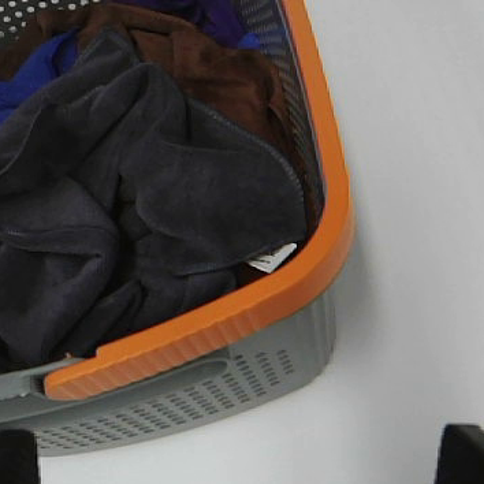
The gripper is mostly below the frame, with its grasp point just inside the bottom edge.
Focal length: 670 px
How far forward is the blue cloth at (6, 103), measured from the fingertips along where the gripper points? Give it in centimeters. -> 40.2 centimeters
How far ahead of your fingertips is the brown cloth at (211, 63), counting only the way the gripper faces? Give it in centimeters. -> 37.2 centimeters
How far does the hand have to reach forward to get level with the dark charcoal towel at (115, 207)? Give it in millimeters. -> 332 millimeters
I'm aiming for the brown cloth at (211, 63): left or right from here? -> Left
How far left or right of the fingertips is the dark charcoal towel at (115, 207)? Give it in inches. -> Left by 2.9 inches
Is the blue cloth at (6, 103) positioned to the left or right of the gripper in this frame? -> Left
